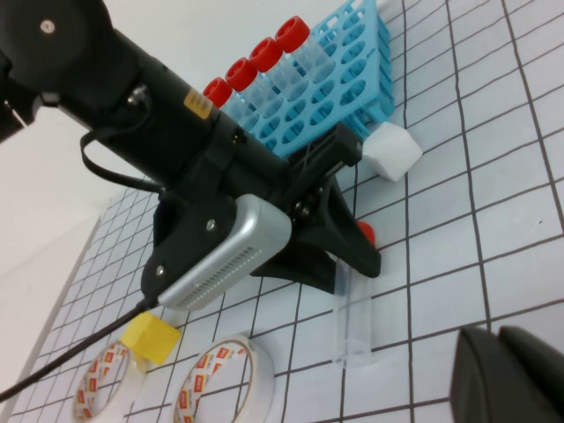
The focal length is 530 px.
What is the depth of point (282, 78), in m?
0.49
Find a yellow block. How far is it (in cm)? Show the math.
Location: (152, 338)
Edge pixels: (139, 354), (160, 320)
Size in pixels = sqrt((160 - 139)^2 + (354 - 320)^2) = 40 px
True size: about 3.4 cm
Distance = focal length * true size / size in pixels = 530 * 3.4 / 40 = 45.0 cm
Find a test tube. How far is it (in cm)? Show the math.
Location: (294, 39)
Edge pixels: (283, 25), (329, 73)
Size in pixels = sqrt((329 - 283)^2 + (73 - 25)^2) = 66 px
True size: about 5.8 cm
Distance = focal length * true size / size in pixels = 530 * 5.8 / 66 = 46.6 cm
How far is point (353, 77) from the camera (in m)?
0.46
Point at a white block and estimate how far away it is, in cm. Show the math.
Location: (390, 150)
Edge pixels: (372, 169), (408, 133)
Size in pixels = sqrt((408 - 372)^2 + (169 - 133)^2) = 51 px
True size: about 3.7 cm
Distance = focal length * true size / size in pixels = 530 * 3.7 / 51 = 38.5 cm
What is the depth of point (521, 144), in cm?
34.2
